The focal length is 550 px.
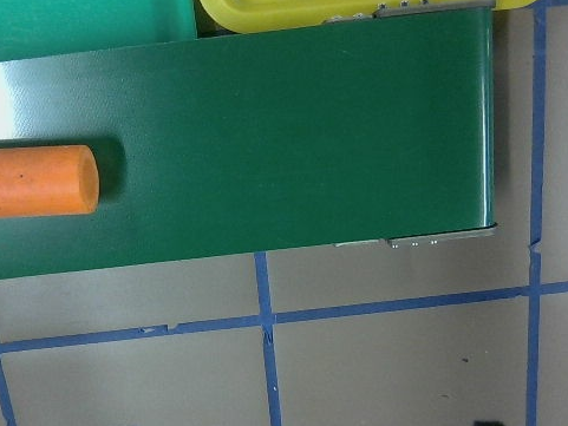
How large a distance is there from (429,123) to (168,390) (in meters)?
0.321

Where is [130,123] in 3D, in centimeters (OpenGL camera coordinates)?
(-10.5, 6.1, -37.3)

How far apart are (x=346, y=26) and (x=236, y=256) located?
206 mm

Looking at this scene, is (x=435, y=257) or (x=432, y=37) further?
(x=435, y=257)

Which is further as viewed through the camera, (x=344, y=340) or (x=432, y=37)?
(x=344, y=340)

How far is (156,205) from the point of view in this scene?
38.4 cm

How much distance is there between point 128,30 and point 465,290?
1.166 ft

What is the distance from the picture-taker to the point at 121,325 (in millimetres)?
476

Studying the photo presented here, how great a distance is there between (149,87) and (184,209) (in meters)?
0.085

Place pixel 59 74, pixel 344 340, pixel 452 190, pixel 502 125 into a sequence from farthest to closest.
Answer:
pixel 344 340 > pixel 502 125 > pixel 452 190 > pixel 59 74

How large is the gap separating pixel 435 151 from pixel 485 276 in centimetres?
15.6

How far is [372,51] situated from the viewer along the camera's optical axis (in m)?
0.373

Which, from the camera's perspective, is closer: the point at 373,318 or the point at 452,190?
the point at 452,190

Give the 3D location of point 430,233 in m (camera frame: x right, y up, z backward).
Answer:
(0.105, -0.015, -0.399)

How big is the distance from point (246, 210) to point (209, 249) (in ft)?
0.126

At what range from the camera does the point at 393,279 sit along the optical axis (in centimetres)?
48.2

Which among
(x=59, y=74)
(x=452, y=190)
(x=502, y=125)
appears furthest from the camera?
(x=502, y=125)

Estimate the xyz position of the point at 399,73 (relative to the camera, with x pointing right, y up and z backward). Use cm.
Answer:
(7.7, 9.3, -37.8)

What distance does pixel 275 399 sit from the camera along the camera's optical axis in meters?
0.499

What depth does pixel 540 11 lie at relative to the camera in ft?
1.458

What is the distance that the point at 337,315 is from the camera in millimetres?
486

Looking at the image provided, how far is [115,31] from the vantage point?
425 millimetres

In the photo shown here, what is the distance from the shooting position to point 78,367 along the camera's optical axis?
48.1 cm
